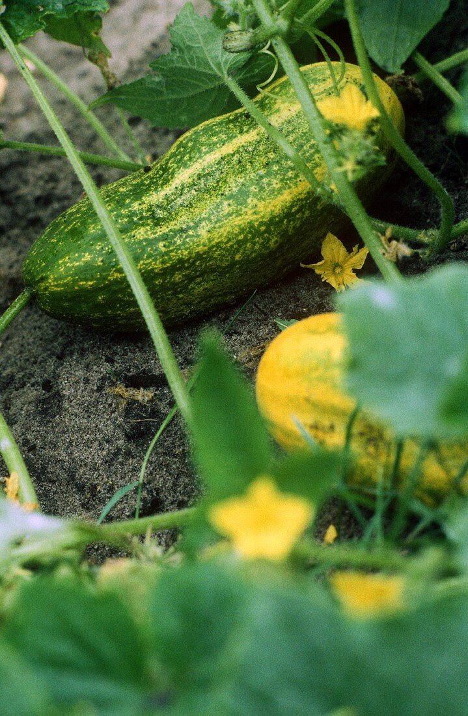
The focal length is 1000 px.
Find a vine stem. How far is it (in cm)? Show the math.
Location: (73, 101)
Edges: (21, 44), (129, 160)
Span in pixels = sqrt((129 - 21)^2 + (160 - 44)^2) = 158 px
True span: about 12.5 cm
Distance from the camera = focal length * true span / span in pixels = 1000 * 12.5 / 158 = 79.1 cm
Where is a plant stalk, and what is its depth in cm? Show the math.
Location: (275, 135)
Edges: (226, 76), (330, 198)
Span in pixels = sqrt((330 - 226)^2 + (198 - 76)^2) = 160 px
True span: about 9.3 cm
Distance from the camera = focal length * true span / span in pixels = 1000 * 9.3 / 160 = 58.1 cm
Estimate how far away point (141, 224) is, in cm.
68.1
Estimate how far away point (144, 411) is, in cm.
68.1
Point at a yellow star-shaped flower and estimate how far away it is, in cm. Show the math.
Location: (261, 521)
Edges: (210, 521), (311, 518)
Span in pixels = sqrt((311 - 210)^2 + (521 - 518)^2) = 101 px
True span: about 3.8 cm
Distance from the camera = focal length * true span / span in pixels = 1000 * 3.8 / 101 = 37.6 cm
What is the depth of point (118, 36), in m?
0.924
